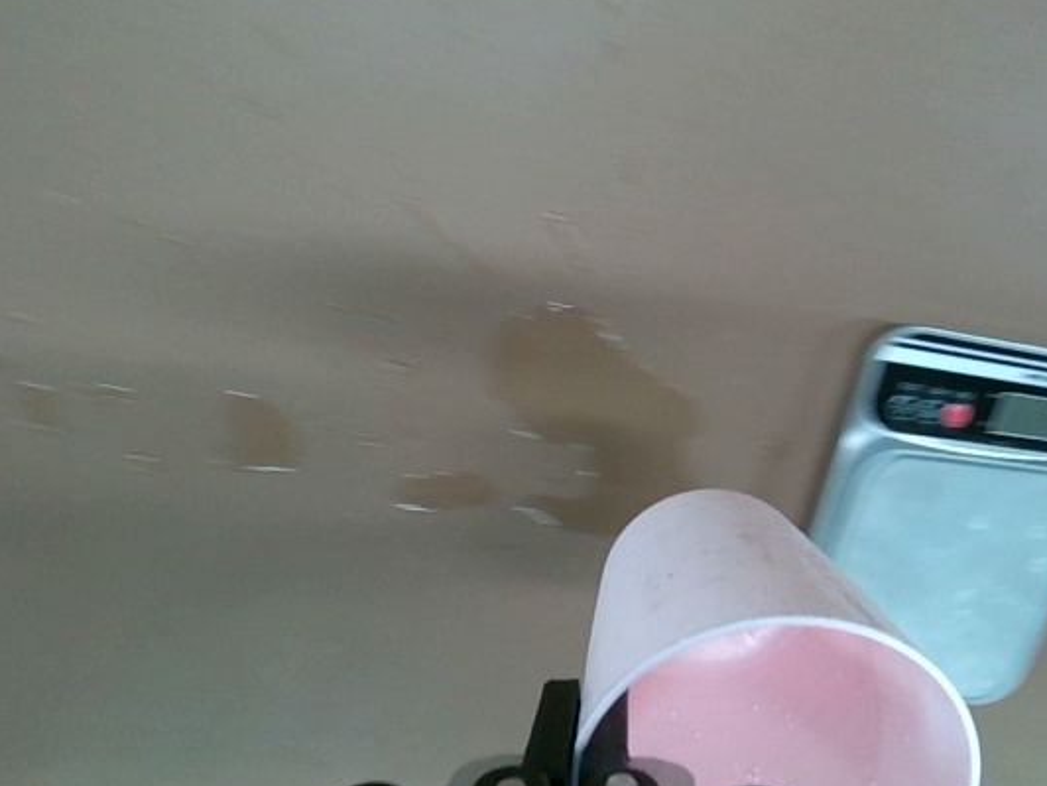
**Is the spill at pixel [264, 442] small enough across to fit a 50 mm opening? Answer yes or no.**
yes

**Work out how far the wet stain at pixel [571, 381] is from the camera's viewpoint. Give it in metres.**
around 0.332 m

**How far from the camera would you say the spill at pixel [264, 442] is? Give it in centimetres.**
around 31.5 cm

